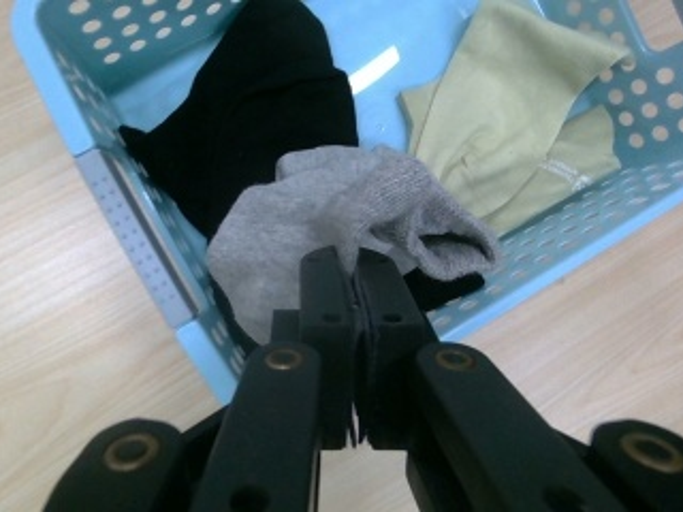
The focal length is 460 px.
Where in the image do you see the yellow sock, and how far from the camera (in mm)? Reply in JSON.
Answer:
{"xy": [513, 118], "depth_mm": 292}

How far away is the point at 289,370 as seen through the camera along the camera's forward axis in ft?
0.22

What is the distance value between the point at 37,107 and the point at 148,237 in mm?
131

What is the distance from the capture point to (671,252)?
1.099 ft

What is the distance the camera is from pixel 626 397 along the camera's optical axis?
331 millimetres

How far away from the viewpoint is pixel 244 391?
0.208ft

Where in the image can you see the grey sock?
(348, 208)

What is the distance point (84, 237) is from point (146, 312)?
54mm

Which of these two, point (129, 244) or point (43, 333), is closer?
point (129, 244)

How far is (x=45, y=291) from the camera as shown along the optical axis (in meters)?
0.24

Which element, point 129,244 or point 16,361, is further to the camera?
point 16,361

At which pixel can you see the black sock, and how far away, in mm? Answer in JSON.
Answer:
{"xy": [259, 118], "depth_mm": 249}

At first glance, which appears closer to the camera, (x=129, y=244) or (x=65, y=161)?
(x=129, y=244)

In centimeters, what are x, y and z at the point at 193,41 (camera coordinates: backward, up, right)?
(-25.4, 12.1, -8.4)

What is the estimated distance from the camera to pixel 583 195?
0.968 ft

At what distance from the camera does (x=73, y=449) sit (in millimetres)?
248

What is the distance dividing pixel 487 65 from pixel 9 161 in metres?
0.28

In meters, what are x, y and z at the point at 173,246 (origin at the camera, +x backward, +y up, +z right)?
(-0.212, 0.005, -0.079)

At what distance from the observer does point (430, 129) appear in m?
0.28

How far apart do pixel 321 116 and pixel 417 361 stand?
0.679ft
